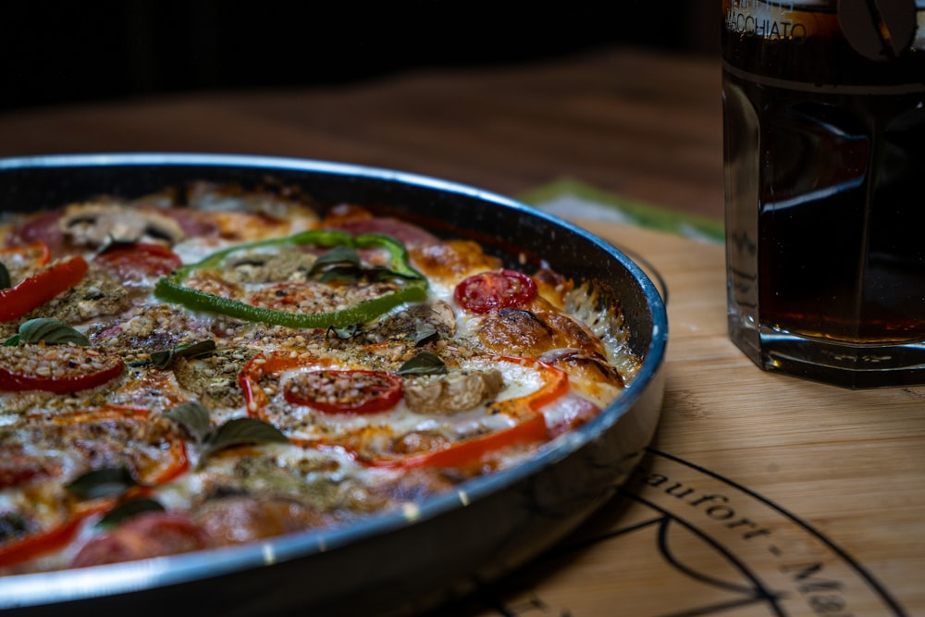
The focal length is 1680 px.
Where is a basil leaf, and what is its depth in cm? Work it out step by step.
Location: (240, 436)
Edges: (203, 443), (277, 428)
Apparent size = √((277 − 203)² + (443 − 428)²) = 76 px
Physical size ≈ 1.8 cm
Distance from the camera = focal length × physical size / apparent size = 1680 × 1.8 / 76 = 39.8 cm
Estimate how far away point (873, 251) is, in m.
0.438
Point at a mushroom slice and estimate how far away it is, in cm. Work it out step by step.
Location: (117, 225)
Edges: (60, 221), (182, 229)
Apparent size = √((182 − 60)² + (229 − 221)²) = 122 px
Physical size ≈ 4.1 cm
Distance from the camera = focal length × physical size / apparent size = 1680 × 4.1 / 122 = 56.5 cm
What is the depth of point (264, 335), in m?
0.471
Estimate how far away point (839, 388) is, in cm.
44.9
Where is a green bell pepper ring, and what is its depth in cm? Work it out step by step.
Location: (299, 320)
Edges: (154, 292), (425, 277)
Apparent size = √((425 − 154)² + (292 − 277)²) = 271 px
Physical size ≈ 7.9 cm
Distance from the camera = focal length × physical size / apparent size = 1680 × 7.9 / 271 = 49.0 cm
